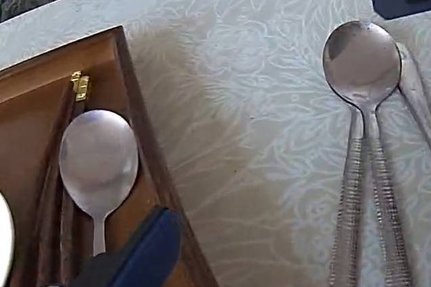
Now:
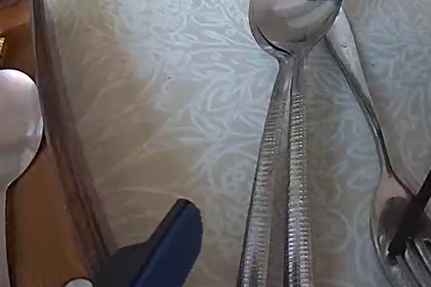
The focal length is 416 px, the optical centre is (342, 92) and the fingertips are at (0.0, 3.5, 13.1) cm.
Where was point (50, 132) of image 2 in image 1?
[144, 168]
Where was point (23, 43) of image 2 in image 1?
[105, 79]
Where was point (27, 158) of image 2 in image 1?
[124, 192]
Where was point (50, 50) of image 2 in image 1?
[137, 91]
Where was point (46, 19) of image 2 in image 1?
[130, 60]
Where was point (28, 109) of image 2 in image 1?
[123, 148]
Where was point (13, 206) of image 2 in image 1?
[111, 235]
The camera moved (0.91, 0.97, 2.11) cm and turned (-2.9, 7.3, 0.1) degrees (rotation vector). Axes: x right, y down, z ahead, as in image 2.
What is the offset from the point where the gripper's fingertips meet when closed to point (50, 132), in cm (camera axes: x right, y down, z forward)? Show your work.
In image 1: (144, 168)
Lens distortion: too large to triangulate
Depth ≈ 12.3 cm
Right of the camera ≈ -10.6 cm
Down from the camera ≈ 1.4 cm
From the fingertips = (right, down, depth) - fingertips = (-10.6, 1.4, 12.3) - (0.0, 3.5, 13.1) = (-10.6, -2.1, -0.8) cm
Between the fingers? no
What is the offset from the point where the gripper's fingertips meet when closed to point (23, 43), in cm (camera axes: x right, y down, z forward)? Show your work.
In image 1: (105, 79)
Lens distortion: too large to triangulate
Depth ≈ 17.6 cm
Right of the camera ≈ -17.4 cm
Down from the camera ≈ -2.7 cm
From the fingertips = (right, down, depth) - fingertips = (-17.4, -2.7, 17.6) - (0.0, 3.5, 13.1) = (-17.4, -6.2, 4.5) cm
Between the fingers? no
